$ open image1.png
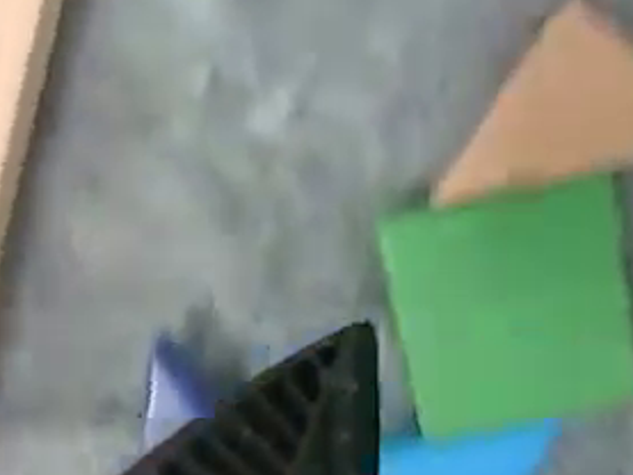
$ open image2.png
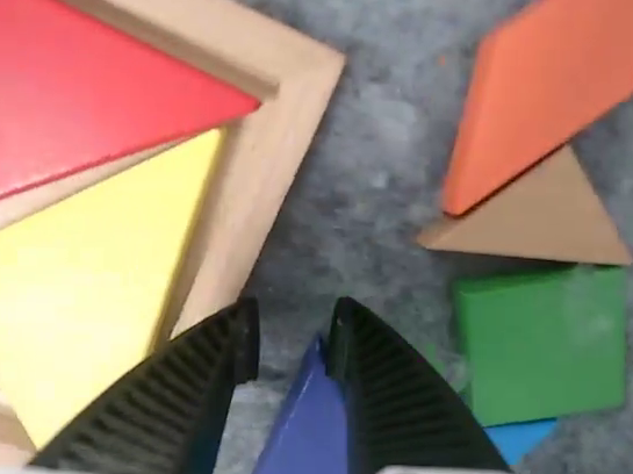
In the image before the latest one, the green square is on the right.
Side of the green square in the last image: right.
